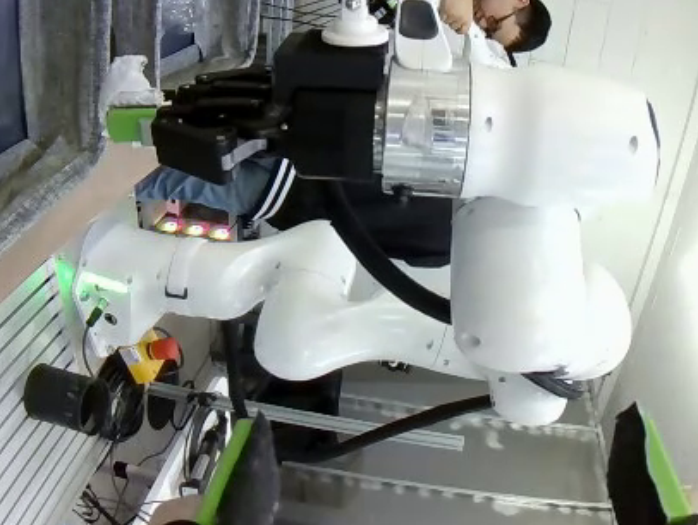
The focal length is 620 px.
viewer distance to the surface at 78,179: 1.6 ft
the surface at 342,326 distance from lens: 2.6 ft
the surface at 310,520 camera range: 10.1 ft
